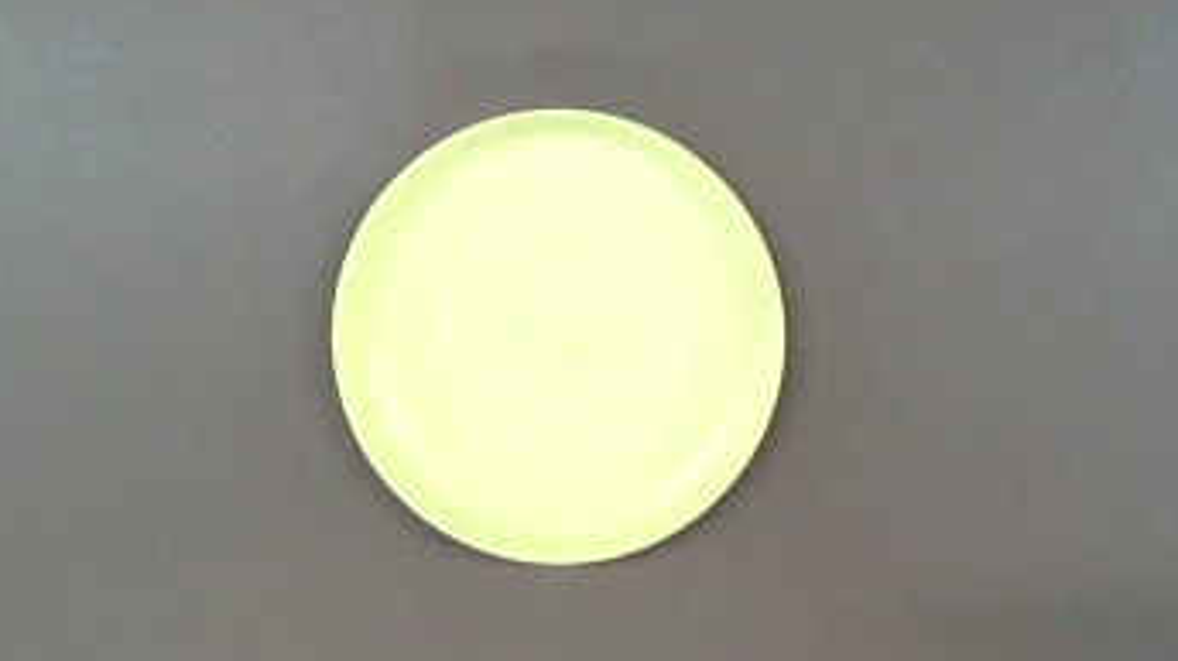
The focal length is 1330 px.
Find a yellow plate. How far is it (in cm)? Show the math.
Location: (556, 316)
Opposite edges: (558, 111), (558, 563)
Span in pixels = 563 - 111 = 452 px
Real span ~ 18.4 cm
Distance = focal length * real span / span in pixels = 1330 * 18.4 / 452 = 54.1 cm
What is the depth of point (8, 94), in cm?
54.5
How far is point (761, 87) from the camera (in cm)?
53.8
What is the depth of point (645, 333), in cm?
55.0
